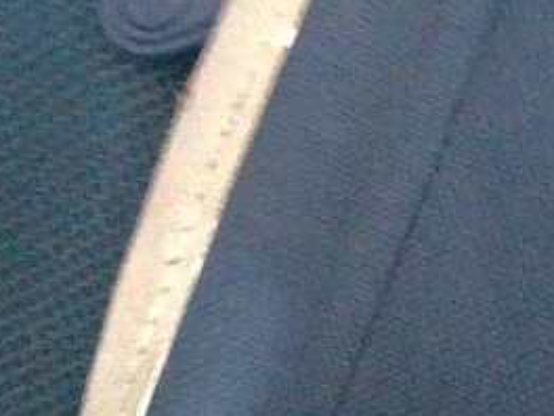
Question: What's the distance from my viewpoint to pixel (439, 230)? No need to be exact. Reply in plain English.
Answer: 9 centimetres, roughly.

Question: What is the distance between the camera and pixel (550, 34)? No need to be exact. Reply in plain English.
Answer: Estimated at 9 centimetres.

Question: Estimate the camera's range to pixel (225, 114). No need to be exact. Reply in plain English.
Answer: It's roughly 9 centimetres from the lens.

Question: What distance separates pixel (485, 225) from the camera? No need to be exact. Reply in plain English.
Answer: The camera is 9 centimetres from pixel (485, 225).

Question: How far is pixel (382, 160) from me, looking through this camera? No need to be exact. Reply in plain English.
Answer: About 9 centimetres from the camera.

